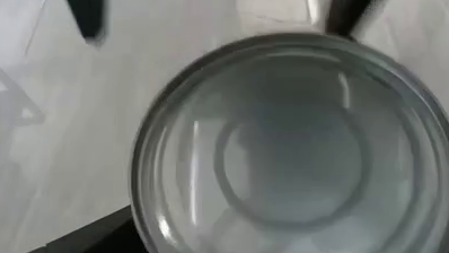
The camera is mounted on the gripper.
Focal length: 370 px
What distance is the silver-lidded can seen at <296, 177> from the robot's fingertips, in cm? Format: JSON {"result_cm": 2.1}
